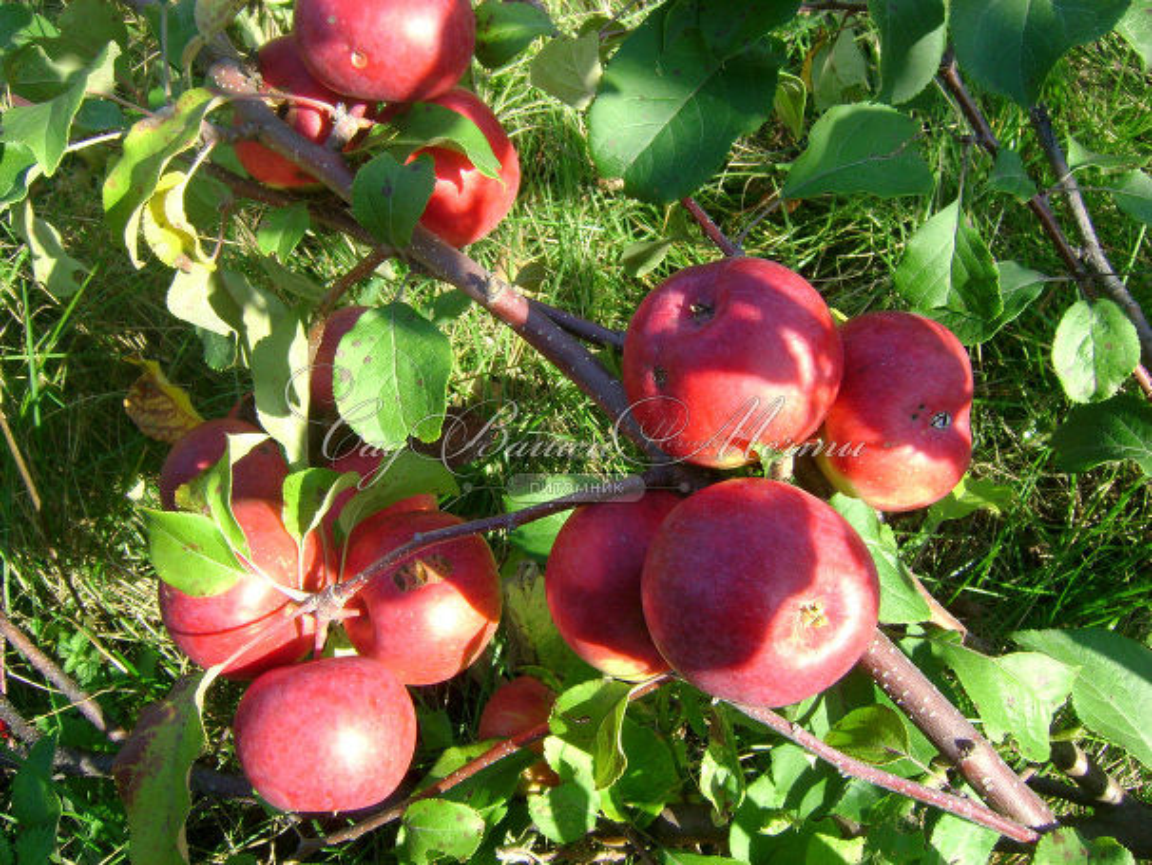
**Planning a pinch grasp on the ripe red apple located at (759, 592): how wide is it?
(1) 25 mm
(2) 73 mm
(3) 43 mm**
(2) 73 mm

**Estimate the camera's range to the green leaf located at (151, 162).
(1) 943 mm
(2) 224 mm
(3) 460 mm**
(3) 460 mm

**How broad is the thick brown branch located at (953, 734)?**
14 mm

